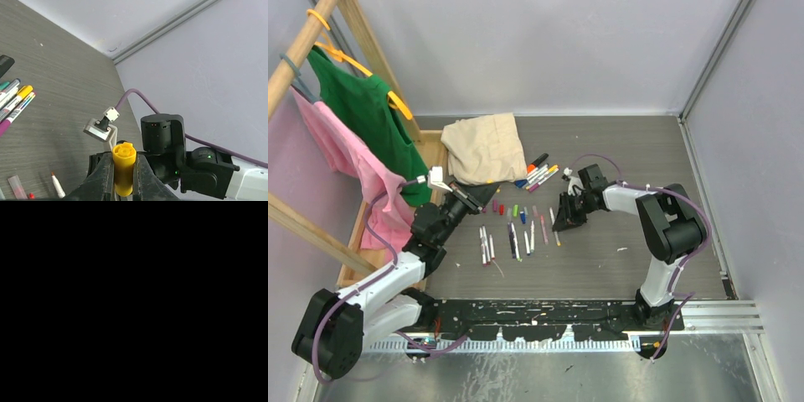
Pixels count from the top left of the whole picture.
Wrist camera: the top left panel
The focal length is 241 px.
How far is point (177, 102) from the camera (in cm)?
85.1
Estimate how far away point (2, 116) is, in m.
0.355
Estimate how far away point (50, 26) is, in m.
0.618
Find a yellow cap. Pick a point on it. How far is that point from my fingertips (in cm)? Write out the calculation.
Where the fingertips would meet: pixel (121, 160), depth ≈ 14.9 cm
Yellow cap: pixel (123, 161), depth ≈ 12.2 cm
Ahead = object depth - fingertip depth = 12.2 - 14.9 = -2.7 cm
Right of the fingertips ≈ 0.2 cm
Down from the fingertips ≈ -0.2 cm
Total distance = √(ahead² + right² + down²) = √((-2.7)² + 0.2² + (-0.2)²) = 2.7 cm
